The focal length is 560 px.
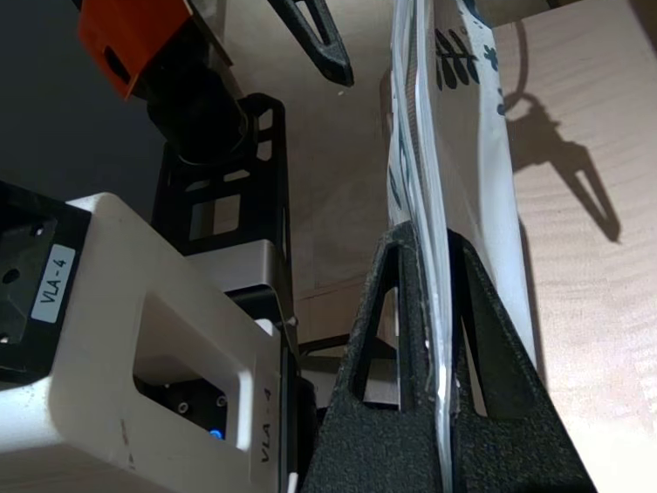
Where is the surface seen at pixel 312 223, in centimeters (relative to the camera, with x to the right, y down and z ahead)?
(-3.9, -6.1, 152.8)

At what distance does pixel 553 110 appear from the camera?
393 millimetres

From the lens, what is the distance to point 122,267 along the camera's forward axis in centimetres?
31.7

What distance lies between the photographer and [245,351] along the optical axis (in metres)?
0.448

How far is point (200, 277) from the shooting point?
0.404 meters

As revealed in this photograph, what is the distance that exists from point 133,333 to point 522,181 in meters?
0.260

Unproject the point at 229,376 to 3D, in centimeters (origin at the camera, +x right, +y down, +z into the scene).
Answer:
(-7.7, 10.2, 44.8)

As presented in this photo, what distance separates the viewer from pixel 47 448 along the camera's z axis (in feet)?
0.830

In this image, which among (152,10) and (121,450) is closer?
(121,450)

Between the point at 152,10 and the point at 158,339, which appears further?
the point at 152,10

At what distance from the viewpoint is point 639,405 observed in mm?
270

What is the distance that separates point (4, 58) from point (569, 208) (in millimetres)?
925

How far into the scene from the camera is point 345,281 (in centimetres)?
138.0

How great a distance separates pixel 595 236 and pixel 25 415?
312 mm

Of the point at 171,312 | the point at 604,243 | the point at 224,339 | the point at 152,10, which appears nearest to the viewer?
the point at 604,243

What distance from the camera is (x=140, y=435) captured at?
0.301 meters

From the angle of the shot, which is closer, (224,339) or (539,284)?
(539,284)

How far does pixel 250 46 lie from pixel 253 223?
173.5 centimetres

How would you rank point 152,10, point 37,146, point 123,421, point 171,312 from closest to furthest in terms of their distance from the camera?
point 123,421, point 171,312, point 152,10, point 37,146

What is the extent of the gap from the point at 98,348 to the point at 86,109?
2.896ft

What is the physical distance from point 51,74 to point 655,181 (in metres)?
0.966

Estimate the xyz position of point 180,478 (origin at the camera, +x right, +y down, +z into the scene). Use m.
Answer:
(-0.084, 0.133, 0.325)

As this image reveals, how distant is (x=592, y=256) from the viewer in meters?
0.322
